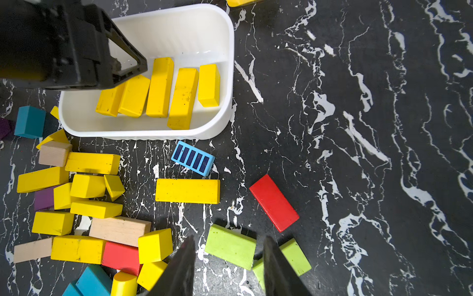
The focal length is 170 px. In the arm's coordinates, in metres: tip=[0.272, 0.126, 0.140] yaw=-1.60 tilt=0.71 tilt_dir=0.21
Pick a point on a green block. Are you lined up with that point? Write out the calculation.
Green block: pixel (230, 246)
Going straight down, the gripper lands at: (249, 213)
Offset right in the image ≈ -0.023 m
Offset up in the image ≈ -0.035 m
Image right, in the arm's axes = (cos(yaw), sin(yaw)) = (cos(-1.60), sin(-1.60)) = (-0.029, -1.000)
Image up, in the arm's axes = (-sin(yaw), cos(yaw)) = (1.000, -0.029)
Move = offset right × image right + offset up × image up = -0.023 × (-0.029, -1.000) + (-0.035) × (1.000, -0.029) = (-0.034, 0.024) m
New position = tip + move = (0.272, 0.126) + (-0.034, 0.024) = (0.238, 0.150) m
Length of the move = √((-0.034)² + 0.024²) = 0.042 m
Lined up (within 0.02 m)? 0.042 ≥ 0.02, so no
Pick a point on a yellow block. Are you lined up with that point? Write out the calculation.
Yellow block: pixel (188, 75)
Going straight down, the gripper lands at: (249, 213)
Offset right in the image ≈ -0.089 m
Offset up in the image ≈ 0.187 m
Image right, in the arm's axes = (cos(yaw), sin(yaw)) = (cos(-1.60), sin(-1.60)) = (-0.029, -1.000)
Image up, in the arm's axes = (-sin(yaw), cos(yaw)) = (1.000, -0.029)
Move = offset right × image right + offset up × image up = -0.089 × (-0.029, -1.000) + 0.187 × (1.000, -0.029) = (0.190, 0.084) m
New position = tip + move = (0.272, 0.126) + (0.190, 0.084) = (0.462, 0.210) m
Length of the move = √(0.190² + 0.084²) = 0.208 m
Lined up (within 0.02 m)? 0.208 ≥ 0.02, so no
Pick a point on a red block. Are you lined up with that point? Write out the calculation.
Red block: pixel (281, 213)
Going straight down, the gripper lands at: (249, 213)
Offset right in the image ≈ 0.039 m
Offset up in the image ≈ 0.003 m
Image right, in the arm's axes = (cos(yaw), sin(yaw)) = (cos(-1.60), sin(-1.60)) = (-0.029, -1.000)
Image up, in the arm's axes = (-sin(yaw), cos(yaw)) = (1.000, -0.029)
Move = offset right × image right + offset up × image up = 0.039 × (-0.029, -1.000) + 0.003 × (1.000, -0.029) = (0.002, -0.039) m
New position = tip + move = (0.272, 0.126) + (0.002, -0.039) = (0.274, 0.087) m
Length of the move = √(0.002² + (-0.039)²) = 0.039 m
Lined up (within 0.02 m)? 0.039 ≥ 0.02, so no
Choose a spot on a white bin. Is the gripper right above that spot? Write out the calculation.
White bin: pixel (186, 33)
Going straight down, the gripper lands at: (249, 213)
Offset right in the image ≈ -0.086 m
Offset up in the image ≈ 0.240 m
Image right, in the arm's axes = (cos(yaw), sin(yaw)) = (cos(-1.60), sin(-1.60)) = (-0.029, -1.000)
Image up, in the arm's axes = (-sin(yaw), cos(yaw)) = (1.000, -0.029)
Move = offset right × image right + offset up × image up = -0.086 × (-0.029, -1.000) + 0.240 × (1.000, -0.029) = (0.242, 0.079) m
New position = tip + move = (0.272, 0.126) + (0.242, 0.079) = (0.514, 0.205) m
Length of the move = √(0.242² + 0.079²) = 0.255 m
Lined up (within 0.02 m)? 0.255 ≥ 0.02, so no
